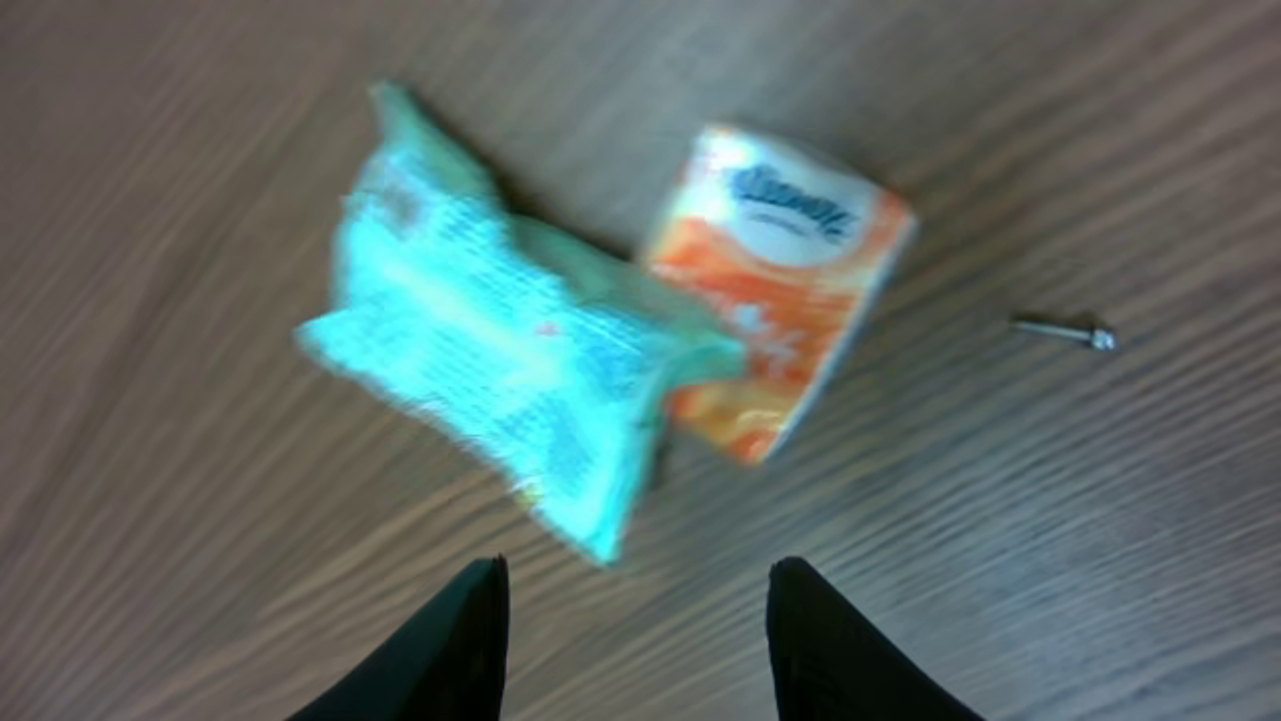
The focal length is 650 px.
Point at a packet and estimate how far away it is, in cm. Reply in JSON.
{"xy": [781, 239], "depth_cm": 14.9}
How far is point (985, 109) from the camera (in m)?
0.159
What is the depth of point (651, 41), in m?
0.170
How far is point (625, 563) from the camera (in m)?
0.218
